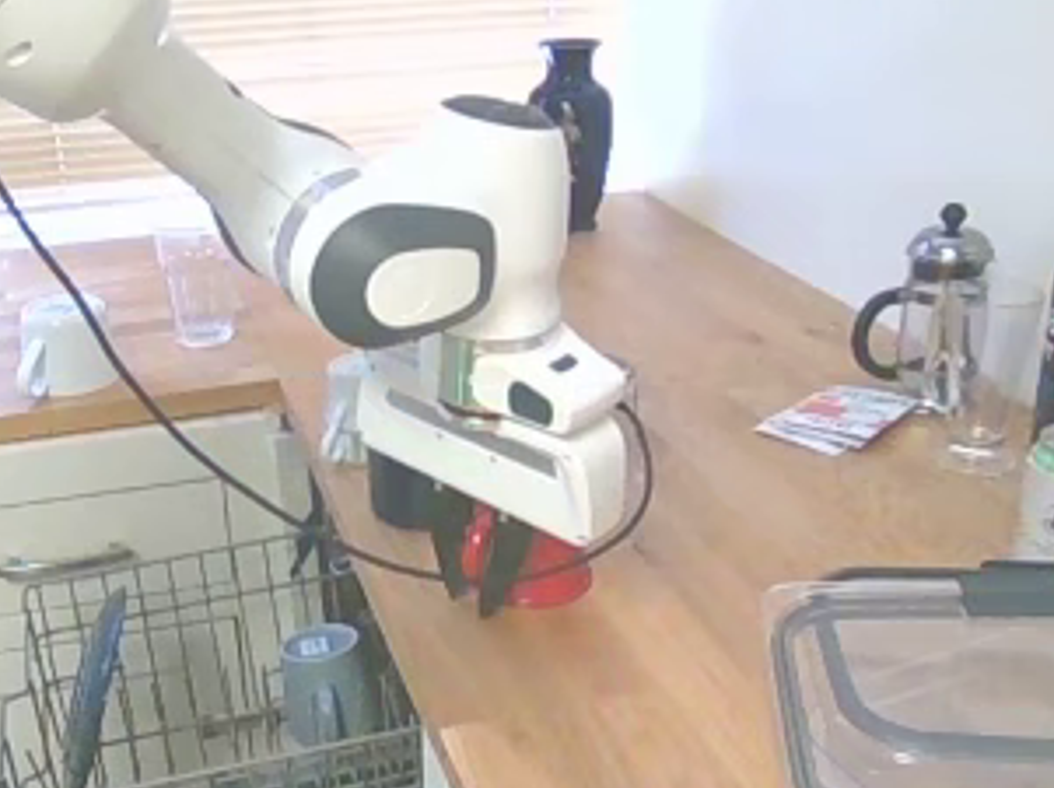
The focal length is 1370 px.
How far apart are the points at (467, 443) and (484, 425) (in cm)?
2.0
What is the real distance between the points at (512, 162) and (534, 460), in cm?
18.8
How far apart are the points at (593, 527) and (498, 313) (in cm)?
14.1
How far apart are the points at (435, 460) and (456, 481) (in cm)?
2.0
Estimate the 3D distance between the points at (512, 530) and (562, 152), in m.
0.250
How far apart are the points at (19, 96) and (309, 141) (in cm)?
22.7
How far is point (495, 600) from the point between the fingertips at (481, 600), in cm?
2.3
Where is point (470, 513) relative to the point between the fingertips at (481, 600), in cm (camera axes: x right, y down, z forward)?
-0.9, -6.2, -2.6
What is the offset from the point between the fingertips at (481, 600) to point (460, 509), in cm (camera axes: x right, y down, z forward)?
-1.7, -6.5, -3.4
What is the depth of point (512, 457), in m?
0.855
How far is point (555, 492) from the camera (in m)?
0.839
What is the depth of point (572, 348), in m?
0.838
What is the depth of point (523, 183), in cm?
77.1
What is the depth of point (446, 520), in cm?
93.0
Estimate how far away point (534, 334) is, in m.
0.819
